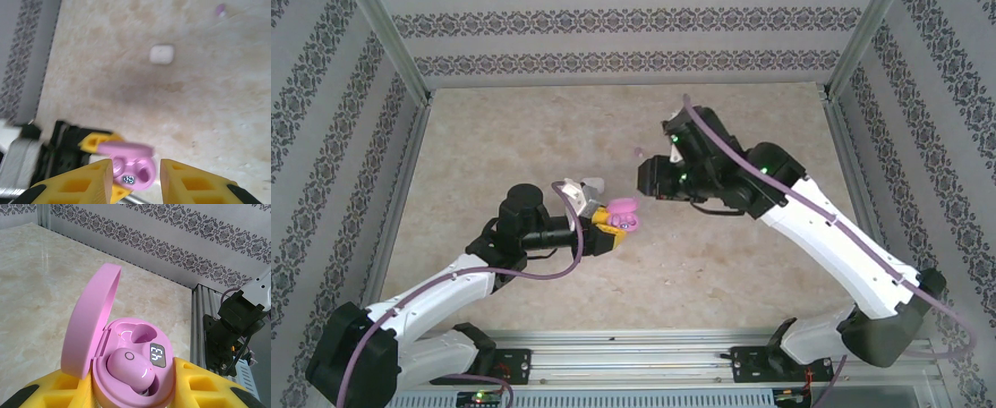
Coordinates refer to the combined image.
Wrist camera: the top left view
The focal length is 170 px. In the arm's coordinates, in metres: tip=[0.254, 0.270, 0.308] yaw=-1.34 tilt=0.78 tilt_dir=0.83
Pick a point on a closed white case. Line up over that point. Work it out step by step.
Closed white case: at (162, 54)
Going straight down, the gripper lands at: (204, 140)
Offset right in the picture ≈ -0.078 m
Offset up in the picture ≈ 0.203 m
Picture right, in the arm's axes = (cos(yaw), sin(yaw)) = (cos(-1.34), sin(-1.34)) = (0.229, -0.973)
Picture up, in the arm's axes = (-sin(yaw), cos(yaw)) = (0.973, 0.229)
Move = offset right × picture right + offset up × picture up = -0.078 × (0.229, -0.973) + 0.203 × (0.973, 0.229) = (0.180, 0.122) m
New position = tip + move = (0.254, 0.270) + (0.180, 0.122) = (0.434, 0.392) m
Length of the move = √(0.180² + 0.122²) = 0.217 m
Lined up to begin with (within 0.02 m)? 0.217 ≥ 0.02, so no
